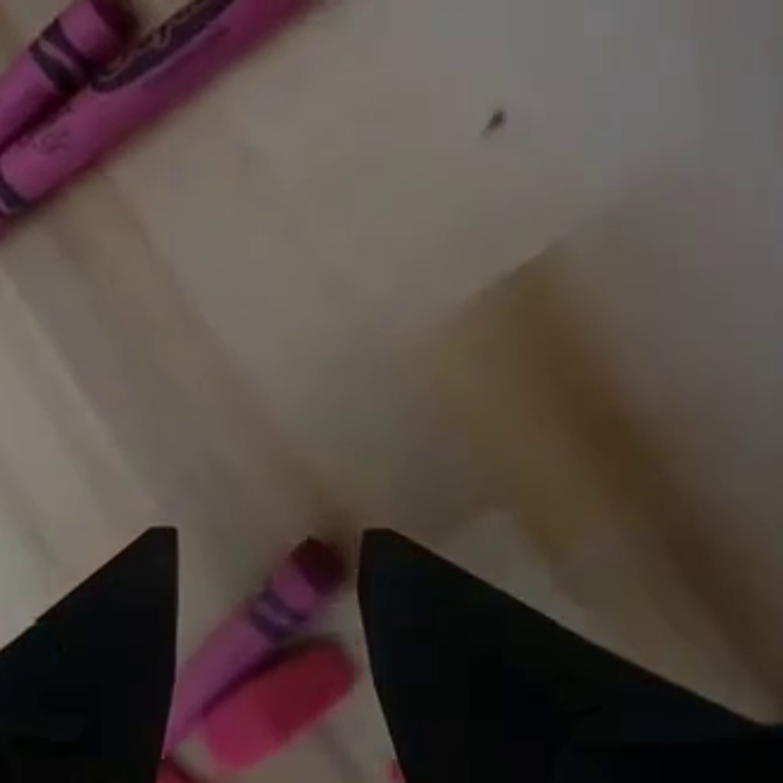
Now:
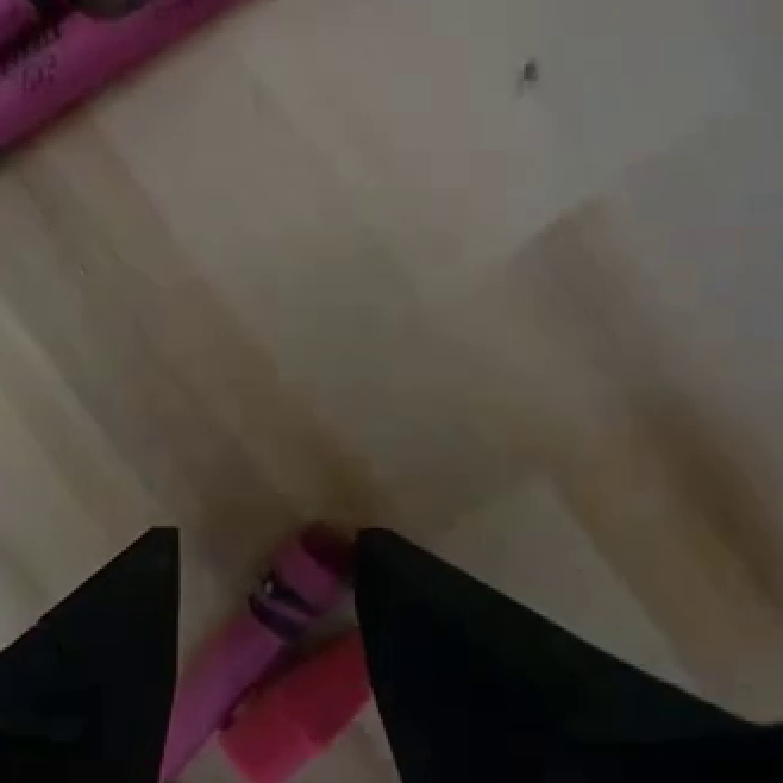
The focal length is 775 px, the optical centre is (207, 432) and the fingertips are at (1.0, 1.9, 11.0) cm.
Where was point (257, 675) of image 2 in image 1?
[238, 672]
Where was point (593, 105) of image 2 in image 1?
[558, 150]
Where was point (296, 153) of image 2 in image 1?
[275, 204]
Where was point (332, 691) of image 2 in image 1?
[303, 690]
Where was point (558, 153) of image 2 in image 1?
[523, 196]
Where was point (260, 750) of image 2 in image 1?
[237, 738]
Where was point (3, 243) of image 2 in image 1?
[41, 280]
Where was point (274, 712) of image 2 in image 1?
[253, 706]
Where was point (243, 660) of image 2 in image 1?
[228, 658]
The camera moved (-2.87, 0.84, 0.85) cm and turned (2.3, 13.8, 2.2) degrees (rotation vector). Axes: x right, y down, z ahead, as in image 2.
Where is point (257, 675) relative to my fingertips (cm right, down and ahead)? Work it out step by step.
In image 1: (238, 672)
Lens distortion: small
With the camera's turn undone = (238, 672) rotated by (-2.3, -13.8, -2.2) degrees = (59, 714)
Parallax in x = 59 − 257 = -198 px
Pixels from centre = 59 − 207 = -148 px
Depth = (focal length × move right − pixels from centre × move ahead) ÷ parallax = (775 × (-2.87) − (-148) × 0.85) ÷ (-198) = (-2224.25 − (-125.8)) ÷ (-198) = -2098.45 ÷ (-198) = 10.6 cm
Right of the camera = (x − centre x) × depth ÷ focal length = (257 − 207) × 10.6 ÷ 775 = 0.7 cm
Down from the camera = (y − centre y) × depth ÷ focal length = (675 − 432) × 10.6 ÷ 775 = 3.3 cm
Offset = (right, down, depth) − fingertips = (0.7, 3.3, 10.6) − (1.0, 1.9, 11.0) = (-0.3, 1.4, -0.4) cm
Between the fingers? maybe
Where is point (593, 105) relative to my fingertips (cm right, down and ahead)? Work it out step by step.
In image 1: (558, 150)
Lens distortion: small
With the camera's turn undone = (558, 150) rotated by (-2.3, -13.8, -2.2) degrees = (339, 195)
Parallax in x = 339 − 593 = -254 px
Pixels from centre = 339 − 207 = 132 px
Depth = (focal length × move right − pixels from centre × move ahead) ÷ parallax = (775 × (-2.87) − 132 × 0.85) ÷ (-254) = (-2224.25 − 112.2) ÷ (-254) = -2336.45 ÷ (-254) = 9.2 cm
Right of the camera = (x − centre x) × depth ÷ focal length = (593 − 207) × 9.2 ÷ 775 = 4.6 cm
Down from the camera = (y − centre y) × depth ÷ focal length = (105 − 432) × 9.2 ÷ 775 = -3.9 cm
Offset = (right, down, depth) − fingertips = (4.6, -3.9, 9.2) − (1.0, 1.9, 11.0) = (3.6, -5.8, -1.8) cm
Between the fingers? no
